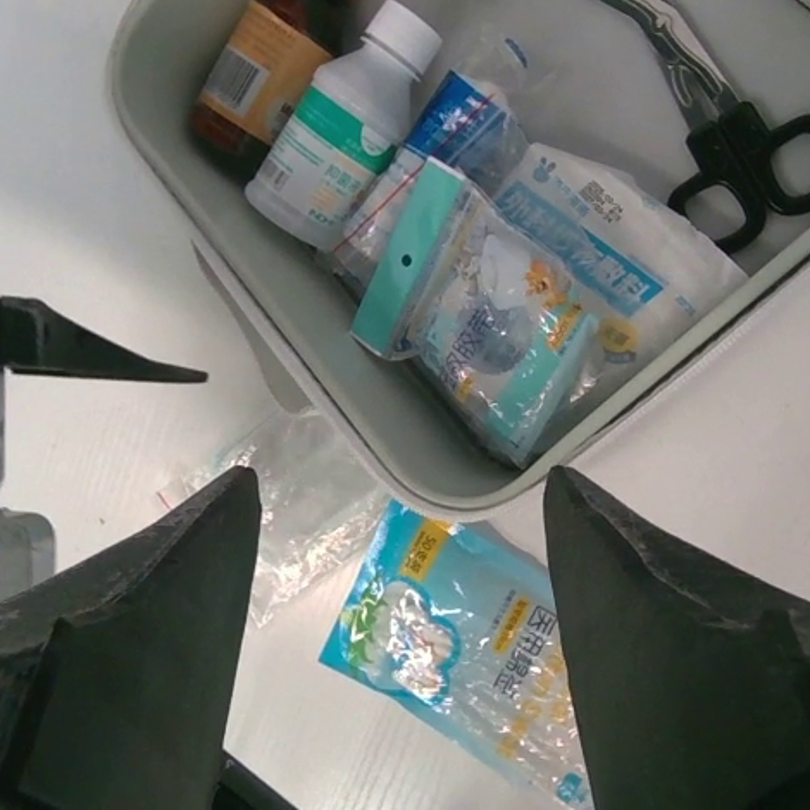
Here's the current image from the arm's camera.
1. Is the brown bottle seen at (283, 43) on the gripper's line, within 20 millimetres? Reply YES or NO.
NO
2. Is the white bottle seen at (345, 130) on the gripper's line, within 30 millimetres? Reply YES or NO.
NO
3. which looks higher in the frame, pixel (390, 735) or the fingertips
the fingertips
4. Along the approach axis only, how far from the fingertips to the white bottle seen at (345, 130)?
18.9 centimetres
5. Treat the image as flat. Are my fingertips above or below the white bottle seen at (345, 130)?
below
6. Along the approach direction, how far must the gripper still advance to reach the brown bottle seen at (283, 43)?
22.8 centimetres
